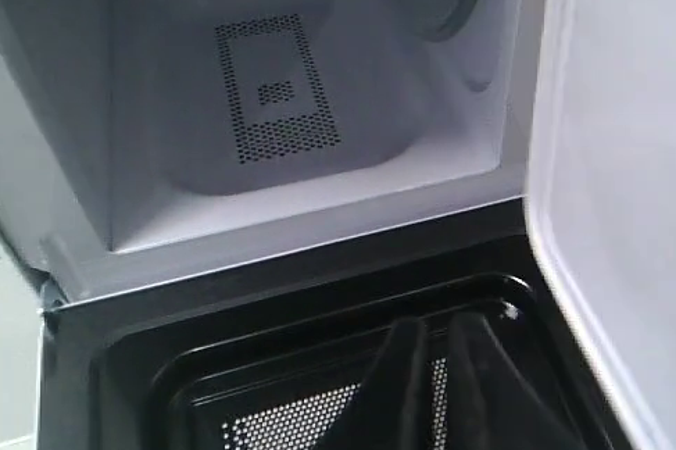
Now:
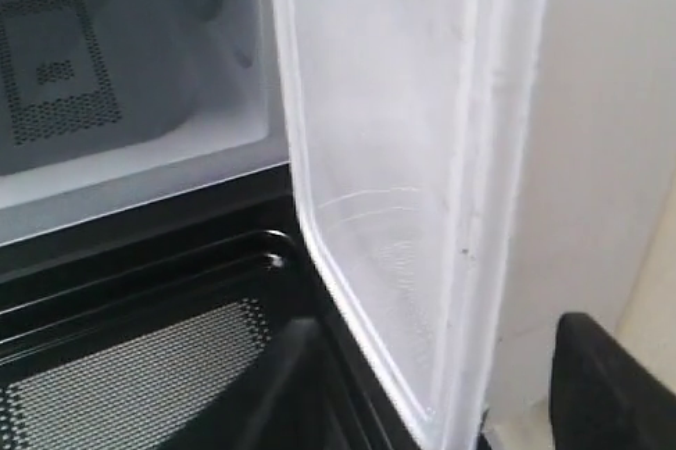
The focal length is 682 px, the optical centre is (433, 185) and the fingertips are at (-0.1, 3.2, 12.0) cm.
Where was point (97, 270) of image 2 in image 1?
[322, 302]
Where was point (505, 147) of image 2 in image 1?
out of view
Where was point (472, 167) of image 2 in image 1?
out of view
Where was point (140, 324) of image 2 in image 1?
[364, 367]
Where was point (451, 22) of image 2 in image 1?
out of view
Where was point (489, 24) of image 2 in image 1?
out of view
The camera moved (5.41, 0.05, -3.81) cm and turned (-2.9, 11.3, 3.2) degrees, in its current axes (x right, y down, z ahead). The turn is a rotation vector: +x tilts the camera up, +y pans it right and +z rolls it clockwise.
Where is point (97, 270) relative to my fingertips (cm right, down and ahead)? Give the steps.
Same point in image 1: (322, 302)
Lens distortion: small
With the camera's turn undone = (322, 302) rotated by (2.9, -11.3, -3.2) degrees = (185, 282)
Disparity in x = 185 - 97 = 88 px
Pixels from centre = 185 - 433 = -248 px
Depth = (focal length * move right - pixels from centre * move ahead) / disparity = (682 * 5.41 - (-248) * (-3.81)) / 88 = (3689.62 - 944.88) / 88 = 2744.74 / 88 = 31.2 cm
Right of the camera: about -15.1 cm
Down from the camera: about 3.8 cm
Offset = (right, down, depth) - fingertips = (-15.1, 3.8, 31.2) - (-0.1, 3.2, 12.0) = (-15.0, 0.6, 19.2) cm
Between the fingers? no
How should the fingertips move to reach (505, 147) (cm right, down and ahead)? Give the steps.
Same point in image 1: out of view, so can't triangulate
Depth by eye: about 13.5 cm
Right of the camera = (x - centre x) * depth / focal length = (505 - 433) * 13.5 / 682 = 1.4 cm
Down from the camera = (y - centre y) * depth / focal length = (147 - 185) * 13.5 / 682 = -0.8 cm
Offset = (right, down, depth) - fingertips = (1.4, -0.8, 13.5) - (-0.1, 3.2, 12.0) = (1.5, -4.0, 1.5) cm
Between the fingers? no
